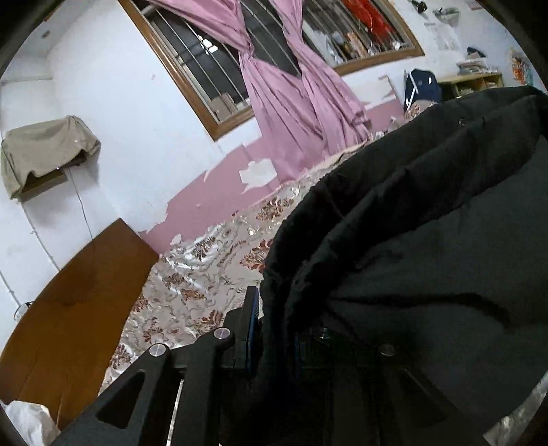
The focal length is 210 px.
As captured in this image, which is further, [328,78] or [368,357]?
[328,78]

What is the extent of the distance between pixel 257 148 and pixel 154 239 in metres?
0.98

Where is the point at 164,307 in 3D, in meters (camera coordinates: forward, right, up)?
(0.875, -0.501, -0.320)

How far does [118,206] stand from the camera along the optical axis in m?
1.26

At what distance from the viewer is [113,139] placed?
41.24 inches

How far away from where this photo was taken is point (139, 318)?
861 millimetres

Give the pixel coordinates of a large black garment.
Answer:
(427, 240)

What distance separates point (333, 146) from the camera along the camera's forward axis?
1133 millimetres

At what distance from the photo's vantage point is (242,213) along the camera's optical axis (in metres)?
1.09

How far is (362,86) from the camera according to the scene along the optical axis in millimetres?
997

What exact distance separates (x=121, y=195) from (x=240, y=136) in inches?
37.47

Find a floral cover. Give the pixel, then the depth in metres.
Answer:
(206, 260), 1.044 metres

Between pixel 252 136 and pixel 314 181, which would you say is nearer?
pixel 314 181

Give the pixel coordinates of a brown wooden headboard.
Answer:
(75, 301)

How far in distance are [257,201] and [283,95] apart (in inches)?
26.91

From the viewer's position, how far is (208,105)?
3.538 ft

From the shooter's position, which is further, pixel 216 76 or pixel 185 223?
pixel 185 223

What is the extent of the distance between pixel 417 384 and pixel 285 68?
1.44 meters

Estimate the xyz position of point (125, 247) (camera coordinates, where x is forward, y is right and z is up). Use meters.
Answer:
(1.155, -0.947, -0.056)

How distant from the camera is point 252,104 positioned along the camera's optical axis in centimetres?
104.8
